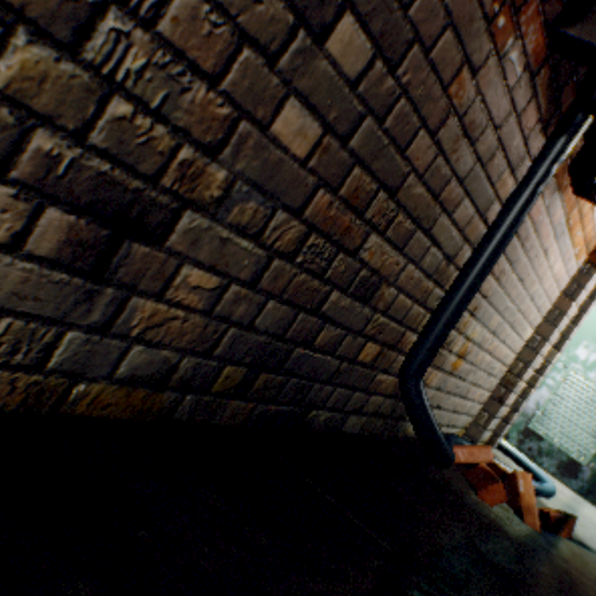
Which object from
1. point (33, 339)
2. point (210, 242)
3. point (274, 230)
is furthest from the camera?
point (274, 230)

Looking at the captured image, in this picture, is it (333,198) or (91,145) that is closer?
(91,145)

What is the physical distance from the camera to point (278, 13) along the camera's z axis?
112 centimetres

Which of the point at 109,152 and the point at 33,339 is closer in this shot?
the point at 109,152

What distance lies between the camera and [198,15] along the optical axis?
1.02 m

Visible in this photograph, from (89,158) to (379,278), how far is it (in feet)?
3.44

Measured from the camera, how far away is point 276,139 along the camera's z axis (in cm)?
128

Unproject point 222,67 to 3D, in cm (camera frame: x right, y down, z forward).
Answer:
(-11, -36, 110)

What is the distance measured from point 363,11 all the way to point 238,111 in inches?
12.8

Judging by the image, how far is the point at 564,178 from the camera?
2.64 m

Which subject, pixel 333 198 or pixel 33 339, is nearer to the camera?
pixel 33 339

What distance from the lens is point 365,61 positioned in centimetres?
134

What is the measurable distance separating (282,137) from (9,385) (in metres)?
0.65

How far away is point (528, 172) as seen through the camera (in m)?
2.23

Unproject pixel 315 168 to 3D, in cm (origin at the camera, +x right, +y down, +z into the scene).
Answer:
(5, -27, 141)

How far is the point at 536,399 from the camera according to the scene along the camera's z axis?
5349mm

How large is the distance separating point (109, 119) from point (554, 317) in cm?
333

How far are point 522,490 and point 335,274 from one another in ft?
5.73

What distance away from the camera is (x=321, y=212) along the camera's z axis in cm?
151

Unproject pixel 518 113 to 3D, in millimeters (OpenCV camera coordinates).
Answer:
(694, -568, 1979)

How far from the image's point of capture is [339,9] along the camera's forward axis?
47.7 inches

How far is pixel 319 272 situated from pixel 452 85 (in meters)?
0.57

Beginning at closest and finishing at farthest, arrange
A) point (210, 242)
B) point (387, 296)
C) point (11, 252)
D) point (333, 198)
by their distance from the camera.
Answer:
point (11, 252) < point (210, 242) < point (333, 198) < point (387, 296)
